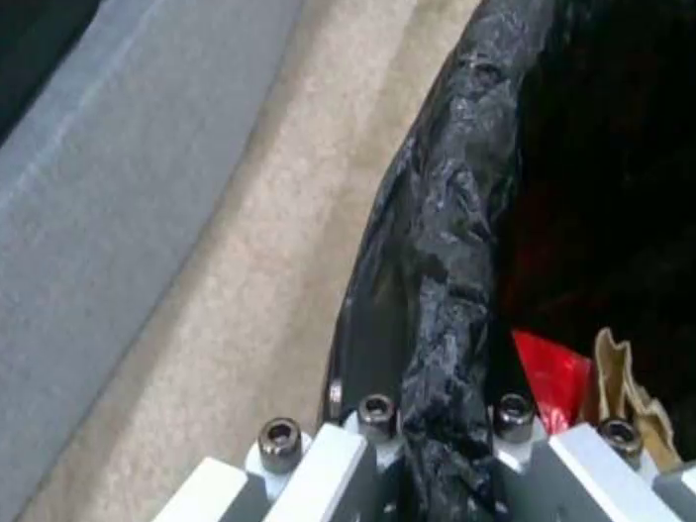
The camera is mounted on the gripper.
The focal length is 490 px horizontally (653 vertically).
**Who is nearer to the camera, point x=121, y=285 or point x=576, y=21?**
Point x=576, y=21, by the look of it.

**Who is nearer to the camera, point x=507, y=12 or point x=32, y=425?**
Point x=507, y=12, by the look of it.

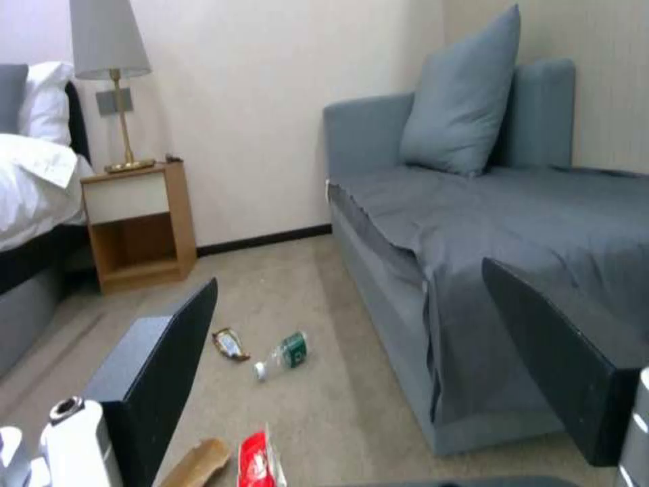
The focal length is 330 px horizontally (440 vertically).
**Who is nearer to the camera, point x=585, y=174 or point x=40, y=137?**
Point x=585, y=174, by the look of it.

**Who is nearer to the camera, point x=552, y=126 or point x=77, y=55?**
Point x=552, y=126, by the look of it.

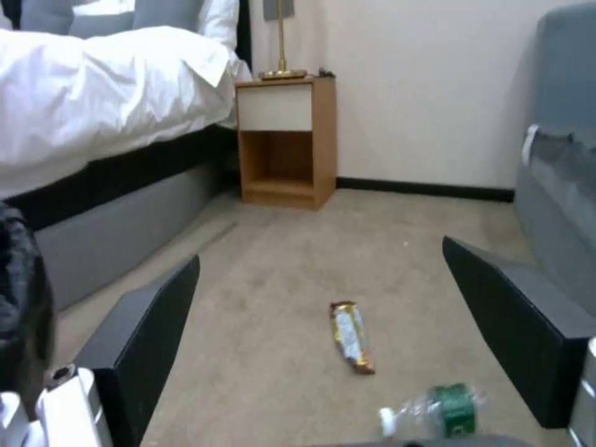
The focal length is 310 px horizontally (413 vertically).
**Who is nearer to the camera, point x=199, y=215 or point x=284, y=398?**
Point x=284, y=398, by the look of it.

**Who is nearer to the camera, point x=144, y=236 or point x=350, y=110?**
Point x=144, y=236, by the look of it.

